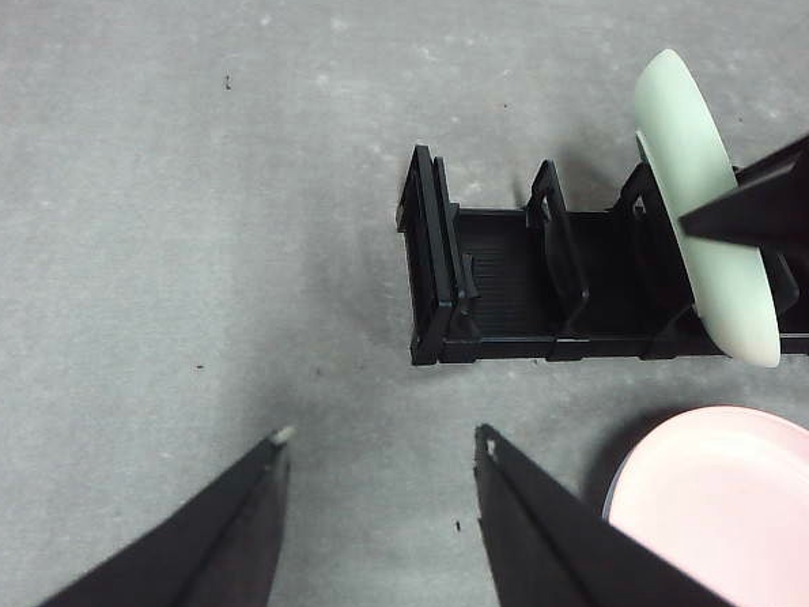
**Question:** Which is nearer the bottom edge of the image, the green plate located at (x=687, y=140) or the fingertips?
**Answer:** The fingertips are closer to the bottom edge than the green plate located at (x=687, y=140).

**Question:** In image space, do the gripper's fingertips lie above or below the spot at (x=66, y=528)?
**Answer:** The gripper's fingertips appear above the spot at (x=66, y=528) in the photo.

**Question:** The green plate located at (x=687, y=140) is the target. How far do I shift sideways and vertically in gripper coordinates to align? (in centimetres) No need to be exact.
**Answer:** The gripper should go 15 cm to the right and 4 cm up.

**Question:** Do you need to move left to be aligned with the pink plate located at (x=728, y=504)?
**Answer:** No

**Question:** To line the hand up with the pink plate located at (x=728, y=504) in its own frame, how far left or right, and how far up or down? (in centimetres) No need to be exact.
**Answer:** The alignment correction needed for the pink plate located at (x=728, y=504) in the gripper frame is 21 cm to the right and 18 cm down.

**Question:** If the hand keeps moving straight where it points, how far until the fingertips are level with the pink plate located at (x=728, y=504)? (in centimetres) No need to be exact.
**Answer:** 21 cm forward.

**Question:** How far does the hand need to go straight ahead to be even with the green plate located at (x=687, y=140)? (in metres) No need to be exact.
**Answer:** 0.21 m ahead.

